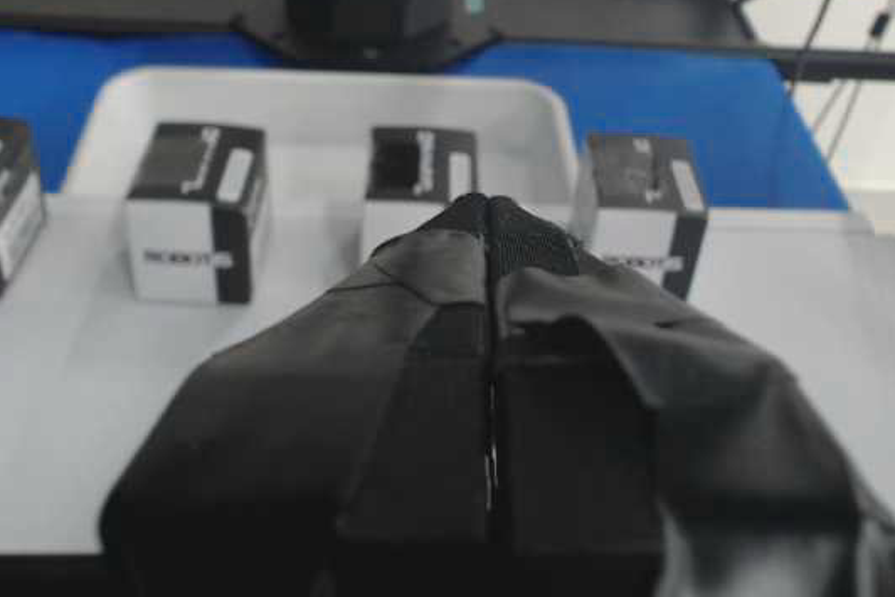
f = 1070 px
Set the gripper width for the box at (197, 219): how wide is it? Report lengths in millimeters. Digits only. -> 61
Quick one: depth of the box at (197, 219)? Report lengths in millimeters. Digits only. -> 428
